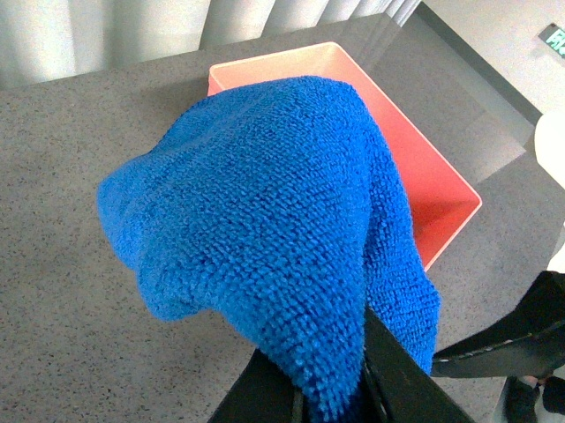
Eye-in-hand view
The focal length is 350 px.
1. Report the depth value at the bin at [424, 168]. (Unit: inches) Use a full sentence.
Relative to the camera, the bin at [424, 168] sits at a depth of 18.7 in.
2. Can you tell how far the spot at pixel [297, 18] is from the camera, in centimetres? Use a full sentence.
The camera is separated from the spot at pixel [297, 18] by 65.3 cm.
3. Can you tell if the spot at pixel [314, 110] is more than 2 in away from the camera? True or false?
true
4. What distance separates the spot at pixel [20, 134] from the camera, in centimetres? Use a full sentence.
The camera is separated from the spot at pixel [20, 134] by 39.6 cm.
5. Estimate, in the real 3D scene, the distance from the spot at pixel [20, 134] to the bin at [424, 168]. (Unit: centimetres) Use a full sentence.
Between the spot at pixel [20, 134] and the bin at [424, 168], the distance is 49.6 cm.
